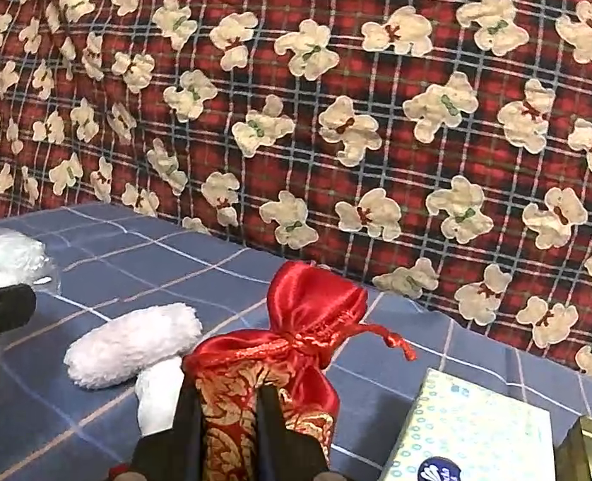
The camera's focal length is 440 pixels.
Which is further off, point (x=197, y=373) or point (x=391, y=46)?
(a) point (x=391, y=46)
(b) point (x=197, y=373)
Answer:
(a) point (x=391, y=46)
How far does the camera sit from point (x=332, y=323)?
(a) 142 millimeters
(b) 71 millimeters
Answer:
(a) 142 millimeters
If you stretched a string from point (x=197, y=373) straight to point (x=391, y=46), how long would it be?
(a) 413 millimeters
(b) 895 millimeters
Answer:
(a) 413 millimeters
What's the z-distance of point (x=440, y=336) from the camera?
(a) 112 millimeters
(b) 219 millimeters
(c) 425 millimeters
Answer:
(c) 425 millimeters
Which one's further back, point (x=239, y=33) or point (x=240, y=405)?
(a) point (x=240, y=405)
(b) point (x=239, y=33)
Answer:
(b) point (x=239, y=33)
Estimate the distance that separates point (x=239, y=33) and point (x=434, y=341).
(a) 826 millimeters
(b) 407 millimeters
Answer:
(b) 407 millimeters
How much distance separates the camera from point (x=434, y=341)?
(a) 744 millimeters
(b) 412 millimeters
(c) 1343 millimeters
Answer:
(b) 412 millimeters
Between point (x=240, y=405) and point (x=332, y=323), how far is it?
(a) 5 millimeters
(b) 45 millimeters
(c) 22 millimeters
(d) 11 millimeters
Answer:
(b) 45 millimeters
